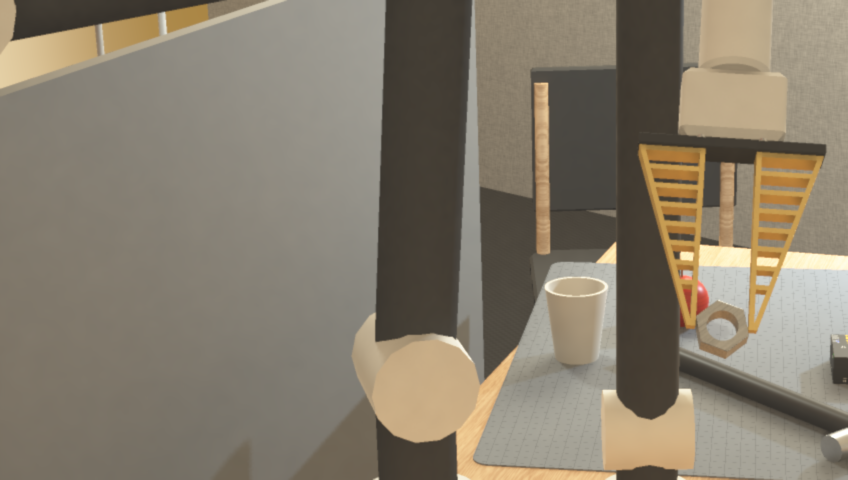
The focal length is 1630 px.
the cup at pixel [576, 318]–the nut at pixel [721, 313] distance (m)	0.92
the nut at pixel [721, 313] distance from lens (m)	0.88
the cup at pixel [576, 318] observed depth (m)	1.80
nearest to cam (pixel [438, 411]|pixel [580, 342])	pixel [438, 411]
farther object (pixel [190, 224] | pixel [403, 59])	pixel [190, 224]
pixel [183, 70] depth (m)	1.55
